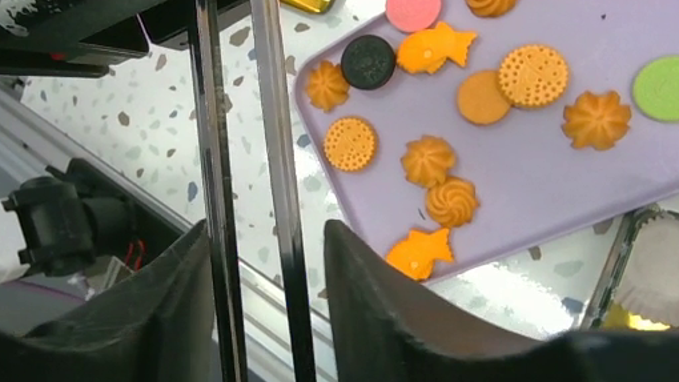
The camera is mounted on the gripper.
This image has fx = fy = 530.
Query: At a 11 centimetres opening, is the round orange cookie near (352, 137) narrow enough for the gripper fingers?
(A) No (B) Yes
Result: B
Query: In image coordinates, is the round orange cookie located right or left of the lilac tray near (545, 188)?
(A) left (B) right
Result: A
